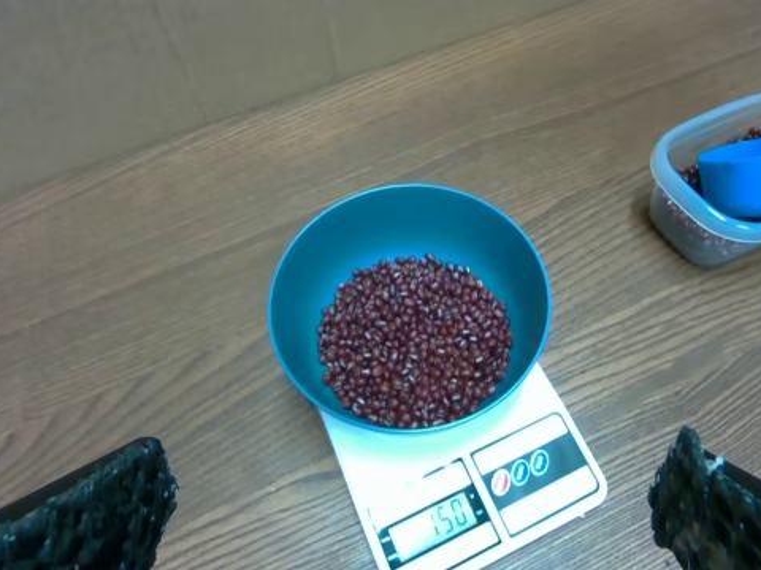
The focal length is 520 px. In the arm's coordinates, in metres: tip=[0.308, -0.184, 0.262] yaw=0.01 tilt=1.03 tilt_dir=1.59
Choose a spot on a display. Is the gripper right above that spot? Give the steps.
Display: pixel (444, 520)
Going straight down, the gripper lands: below the picture
Gap right in the picture ≈ 0.012 m
Gap up in the picture ≈ 0.027 m
Picture right, in the arm's axes = (cos(yaw), sin(yaw)) = (cos(0.01), sin(0.01)) = (1.000, 0.010)
Picture up, in the arm's axes = (-sin(yaw), cos(yaw)) = (-0.010, 1.000)
Move = gap right × picture right + gap up × picture up = 0.012 × (1.000, 0.010) + 0.027 × (-0.010, 1.000) = (0.012, 0.027) m
Goal = tip + move = (0.308, -0.184) + (0.012, 0.027) = (0.320, -0.157) m
Length of the move = √(0.012² + 0.027²) = 0.030 m
Lined up (within 0.02 m)? 0.030 ≥ 0.02, so no
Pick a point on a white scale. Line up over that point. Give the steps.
White scale: pixel (470, 490)
Going straight down, the gripper lands: below the picture
Gap right in the picture ≈ 0.028 m
Gap up in the picture ≈ 0.045 m
Picture right, in the arm's axes = (cos(yaw), sin(yaw)) = (cos(0.01), sin(0.01)) = (1.000, 0.010)
Picture up, in the arm's axes = (-sin(yaw), cos(yaw)) = (-0.010, 1.000)
Move = gap right × picture right + gap up × picture up = 0.028 × (1.000, 0.010) + 0.045 × (-0.010, 1.000) = (0.028, 0.045) m
Goal = tip + move = (0.308, -0.184) + (0.028, 0.045) = (0.336, -0.139) m
Length of the move = √(0.028² + 0.045²) = 0.053 m
Lined up to begin with (within 0.02 m)? 0.053 ≥ 0.02, so no
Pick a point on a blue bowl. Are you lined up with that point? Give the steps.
Blue bowl: pixel (401, 220)
Going straight down, the gripper lands: below the picture
Gap right in the picture ≈ -0.017 m
Gap up in the picture ≈ 0.215 m
Picture right, in the arm's axes = (cos(yaw), sin(yaw)) = (cos(0.01), sin(0.01)) = (1.000, 0.010)
Picture up, in the arm's axes = (-sin(yaw), cos(yaw)) = (-0.010, 1.000)
Move = gap right × picture right + gap up × picture up = -0.017 × (1.000, 0.010) + 0.215 × (-0.010, 1.000) = (-0.019, 0.215) m
Goal = tip + move = (0.308, -0.184) + (-0.019, 0.215) = (0.289, 0.031) m
Length of the move = √((-0.019)² + 0.215²) = 0.216 m
Lined up (within 0.02 m)? 0.216 ≥ 0.02, so no
